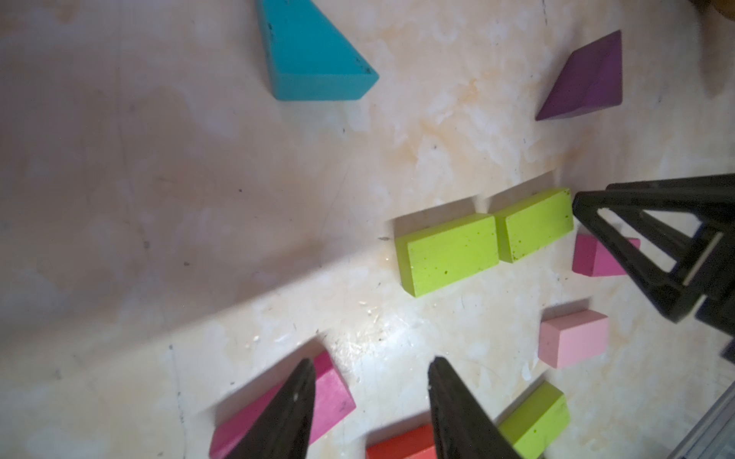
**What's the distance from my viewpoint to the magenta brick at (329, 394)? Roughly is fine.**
5 inches

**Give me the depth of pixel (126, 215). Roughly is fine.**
4 inches

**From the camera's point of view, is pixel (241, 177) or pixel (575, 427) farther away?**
pixel (575, 427)

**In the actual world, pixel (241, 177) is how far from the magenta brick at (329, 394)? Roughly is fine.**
4 inches

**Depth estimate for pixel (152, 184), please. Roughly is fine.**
4 inches

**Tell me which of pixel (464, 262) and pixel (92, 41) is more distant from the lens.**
pixel (464, 262)

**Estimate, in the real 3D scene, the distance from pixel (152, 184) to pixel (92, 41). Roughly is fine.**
2 inches

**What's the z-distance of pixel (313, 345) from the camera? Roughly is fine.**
5 inches

